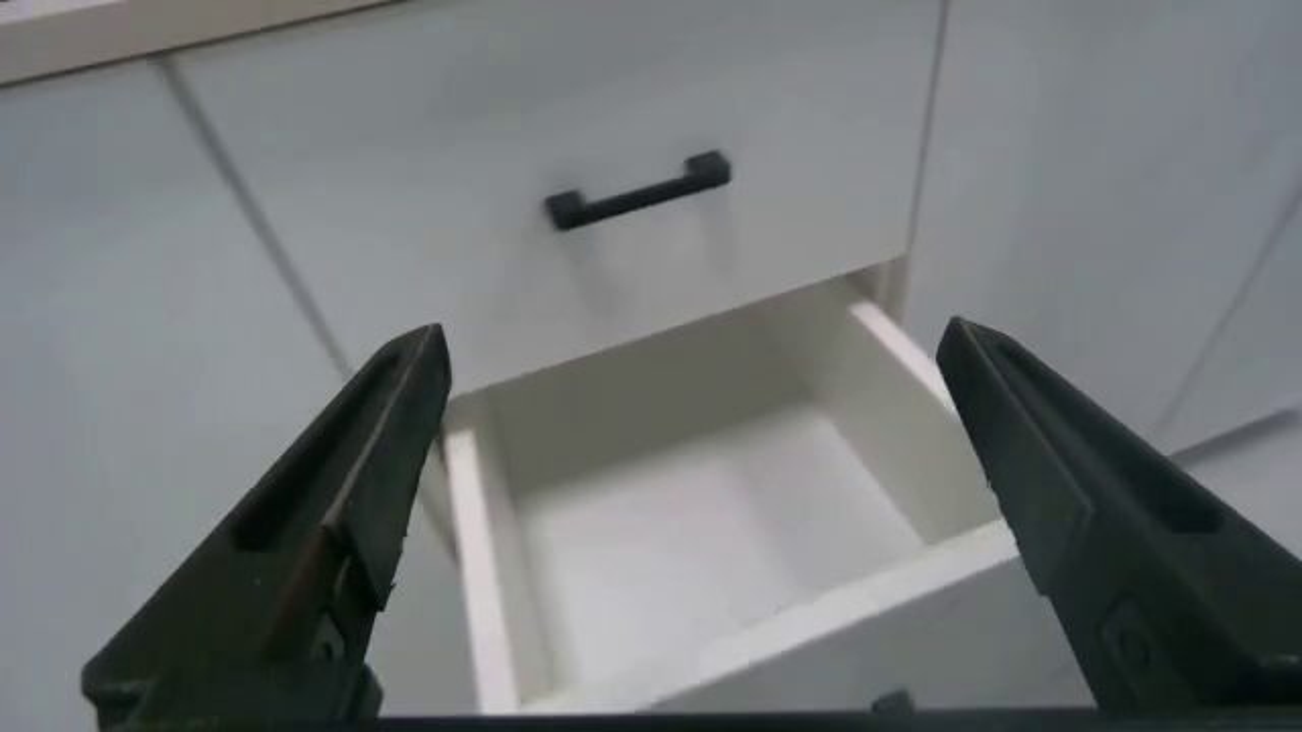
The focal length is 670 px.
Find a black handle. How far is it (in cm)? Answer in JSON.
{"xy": [706, 165], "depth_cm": 35.1}
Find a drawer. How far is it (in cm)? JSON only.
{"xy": [418, 114], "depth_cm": 30.3}
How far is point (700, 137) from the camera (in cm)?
35.2
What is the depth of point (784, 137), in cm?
36.7
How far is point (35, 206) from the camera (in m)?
0.28
